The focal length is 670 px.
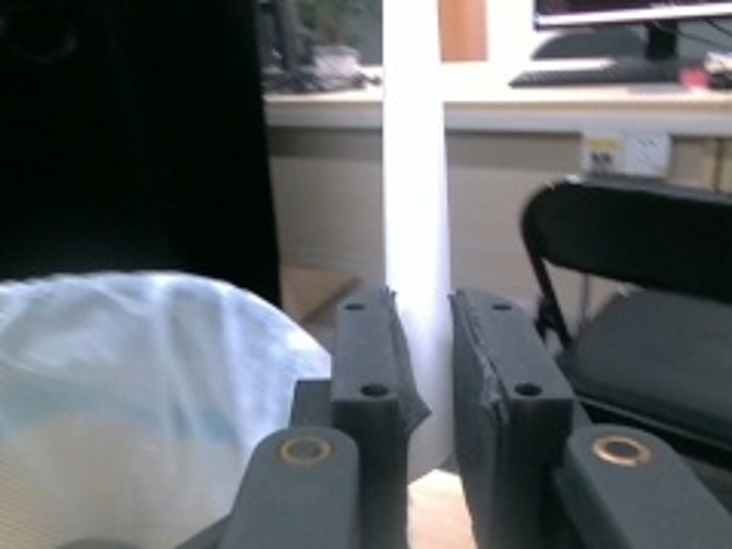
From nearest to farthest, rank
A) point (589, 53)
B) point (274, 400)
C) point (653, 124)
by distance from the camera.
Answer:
point (274, 400)
point (653, 124)
point (589, 53)

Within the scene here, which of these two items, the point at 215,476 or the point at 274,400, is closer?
the point at 274,400

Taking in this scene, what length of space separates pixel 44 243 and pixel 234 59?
0.654m

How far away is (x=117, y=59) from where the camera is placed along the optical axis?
63.99 inches

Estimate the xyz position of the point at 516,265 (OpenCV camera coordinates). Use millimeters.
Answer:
(385, -22, 1717)

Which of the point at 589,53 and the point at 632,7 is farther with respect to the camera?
the point at 589,53

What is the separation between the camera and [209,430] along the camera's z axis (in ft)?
0.953

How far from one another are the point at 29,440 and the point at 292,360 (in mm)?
163

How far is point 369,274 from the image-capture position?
1.995 metres

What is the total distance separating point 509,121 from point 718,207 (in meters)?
0.853

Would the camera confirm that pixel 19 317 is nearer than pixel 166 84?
Yes

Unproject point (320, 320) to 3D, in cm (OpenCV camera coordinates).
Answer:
(-16.1, 16.3, 233.5)

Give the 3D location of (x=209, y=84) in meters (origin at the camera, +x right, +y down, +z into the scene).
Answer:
(-0.357, -0.433, 1.538)

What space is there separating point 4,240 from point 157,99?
0.489 meters

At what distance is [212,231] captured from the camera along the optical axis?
1708 millimetres

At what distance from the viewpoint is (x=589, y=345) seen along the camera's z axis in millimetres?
1131

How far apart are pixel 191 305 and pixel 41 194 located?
1.537m

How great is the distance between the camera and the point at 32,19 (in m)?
1.569

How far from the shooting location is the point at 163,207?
1767 millimetres

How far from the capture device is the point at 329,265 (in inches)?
81.70

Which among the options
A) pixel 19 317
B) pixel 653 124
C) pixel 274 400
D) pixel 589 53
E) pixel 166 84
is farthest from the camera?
pixel 589 53

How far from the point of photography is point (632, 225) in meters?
0.865

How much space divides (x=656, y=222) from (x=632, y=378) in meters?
0.303
